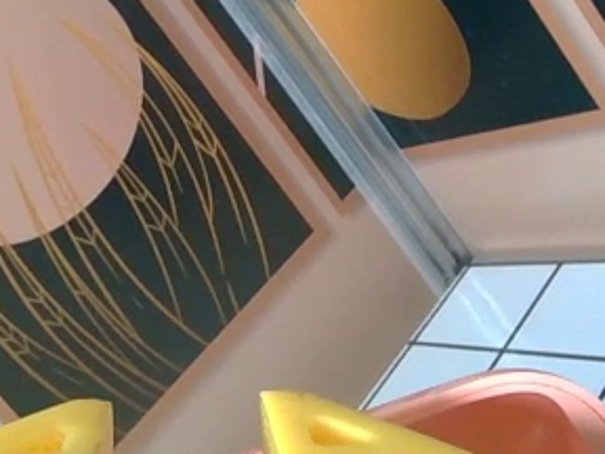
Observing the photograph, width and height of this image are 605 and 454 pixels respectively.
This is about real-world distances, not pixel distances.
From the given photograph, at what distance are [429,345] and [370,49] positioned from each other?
0.855ft

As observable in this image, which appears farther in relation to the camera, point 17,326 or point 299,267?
point 299,267

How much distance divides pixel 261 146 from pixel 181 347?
19.8 centimetres

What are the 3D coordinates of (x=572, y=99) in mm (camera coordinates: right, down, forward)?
(200, -97, 652)

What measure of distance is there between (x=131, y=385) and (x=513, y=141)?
0.375m

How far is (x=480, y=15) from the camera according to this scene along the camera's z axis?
0.644 meters

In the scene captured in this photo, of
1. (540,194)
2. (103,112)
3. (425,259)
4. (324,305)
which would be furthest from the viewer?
(425,259)

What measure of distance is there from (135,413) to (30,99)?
27.1 centimetres

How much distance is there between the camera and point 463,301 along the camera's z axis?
0.770 meters

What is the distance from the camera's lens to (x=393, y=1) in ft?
2.251

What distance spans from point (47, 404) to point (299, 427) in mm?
609

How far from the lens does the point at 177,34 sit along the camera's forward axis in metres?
0.731

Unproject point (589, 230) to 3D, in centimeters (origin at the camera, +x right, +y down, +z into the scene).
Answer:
(23.5, 0.0, 73.9)

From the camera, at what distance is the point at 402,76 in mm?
743

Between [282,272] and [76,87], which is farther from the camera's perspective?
[282,272]

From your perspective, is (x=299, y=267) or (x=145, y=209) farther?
(x=299, y=267)

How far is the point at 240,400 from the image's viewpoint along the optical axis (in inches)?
29.21

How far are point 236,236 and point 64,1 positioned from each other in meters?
0.257

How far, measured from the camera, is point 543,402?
100mm

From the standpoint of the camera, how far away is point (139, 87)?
707 mm

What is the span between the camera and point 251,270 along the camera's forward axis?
0.758 metres

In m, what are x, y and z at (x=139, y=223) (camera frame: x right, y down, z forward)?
(-0.139, -0.002, 0.700)

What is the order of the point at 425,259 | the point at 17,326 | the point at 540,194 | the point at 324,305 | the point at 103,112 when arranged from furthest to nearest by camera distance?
the point at 425,259
the point at 324,305
the point at 540,194
the point at 103,112
the point at 17,326
